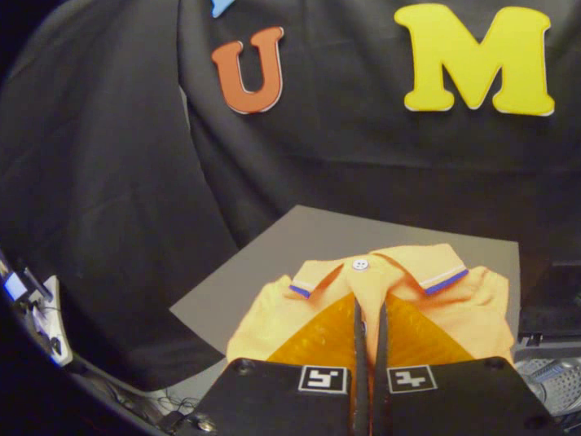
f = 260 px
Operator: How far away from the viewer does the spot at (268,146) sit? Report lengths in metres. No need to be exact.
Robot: 0.81 m.
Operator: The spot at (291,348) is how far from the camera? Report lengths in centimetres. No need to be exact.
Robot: 10 cm.
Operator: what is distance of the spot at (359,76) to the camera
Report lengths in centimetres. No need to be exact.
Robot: 52 cm.
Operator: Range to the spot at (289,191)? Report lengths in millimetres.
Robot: 862 mm.
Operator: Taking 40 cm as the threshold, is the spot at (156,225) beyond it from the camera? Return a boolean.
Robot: True
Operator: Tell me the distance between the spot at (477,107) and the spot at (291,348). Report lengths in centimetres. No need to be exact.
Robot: 60 cm.
